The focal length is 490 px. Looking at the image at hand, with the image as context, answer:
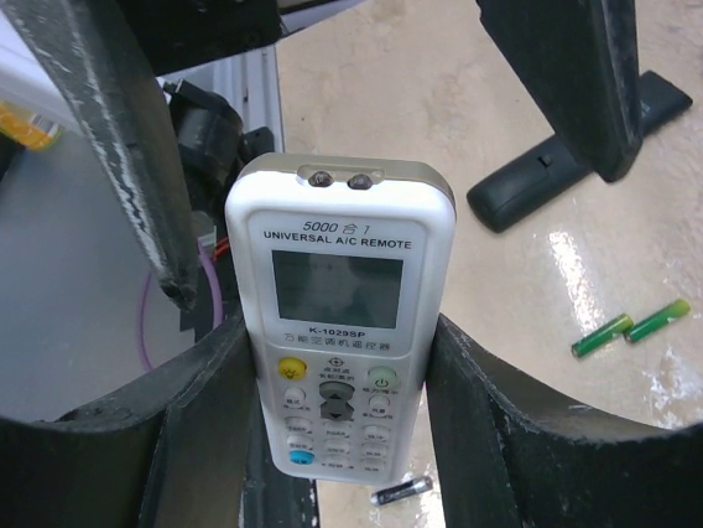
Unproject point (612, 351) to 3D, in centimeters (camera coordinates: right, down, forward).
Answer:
(18.1, 6.1, 33.8)

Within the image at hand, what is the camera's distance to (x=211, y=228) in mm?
500

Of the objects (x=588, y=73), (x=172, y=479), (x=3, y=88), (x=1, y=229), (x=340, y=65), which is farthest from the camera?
(x=1, y=229)

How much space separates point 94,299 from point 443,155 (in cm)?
41.1

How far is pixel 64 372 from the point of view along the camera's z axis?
0.516 metres

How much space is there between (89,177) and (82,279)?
15.7cm

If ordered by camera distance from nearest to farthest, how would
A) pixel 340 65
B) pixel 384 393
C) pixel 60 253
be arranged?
pixel 384 393 → pixel 340 65 → pixel 60 253

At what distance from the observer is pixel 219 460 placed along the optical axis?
0.101 m

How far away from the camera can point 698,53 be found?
1.316ft

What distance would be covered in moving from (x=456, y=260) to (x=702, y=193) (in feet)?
0.608

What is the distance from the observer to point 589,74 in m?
0.098

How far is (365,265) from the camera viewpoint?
105 mm

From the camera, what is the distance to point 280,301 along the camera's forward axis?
11.5 cm

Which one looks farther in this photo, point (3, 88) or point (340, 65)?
point (340, 65)

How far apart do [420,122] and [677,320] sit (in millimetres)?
280

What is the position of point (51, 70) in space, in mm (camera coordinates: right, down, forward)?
(-52, -33, 82)

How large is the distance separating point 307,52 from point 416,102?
0.179m

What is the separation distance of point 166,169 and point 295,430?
0.087 meters

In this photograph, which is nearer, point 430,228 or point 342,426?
point 430,228

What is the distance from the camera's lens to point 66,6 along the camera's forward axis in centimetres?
8.0

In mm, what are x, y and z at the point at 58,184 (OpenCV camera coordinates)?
(-404, -110, 662)

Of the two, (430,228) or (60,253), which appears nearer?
(430,228)

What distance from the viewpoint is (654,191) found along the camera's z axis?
371mm
